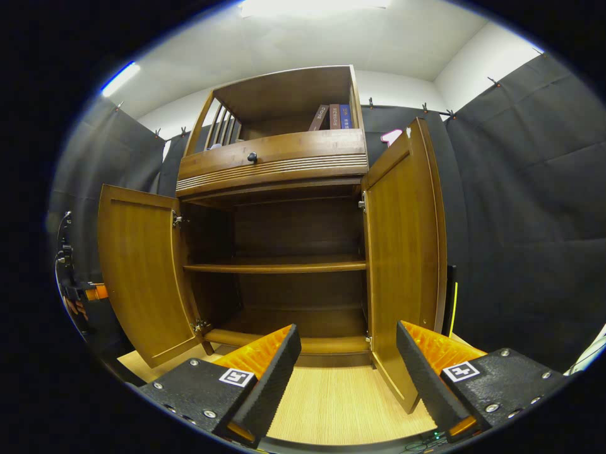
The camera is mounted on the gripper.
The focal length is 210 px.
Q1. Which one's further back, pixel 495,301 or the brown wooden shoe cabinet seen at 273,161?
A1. pixel 495,301

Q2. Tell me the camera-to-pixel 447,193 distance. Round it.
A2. 0.87 metres

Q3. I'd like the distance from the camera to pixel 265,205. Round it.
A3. 0.84 metres

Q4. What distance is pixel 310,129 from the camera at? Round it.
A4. 0.70 metres

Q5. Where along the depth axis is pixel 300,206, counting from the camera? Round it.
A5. 0.81 metres

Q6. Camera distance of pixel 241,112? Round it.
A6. 0.84 metres

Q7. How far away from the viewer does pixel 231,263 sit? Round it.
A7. 0.57 metres

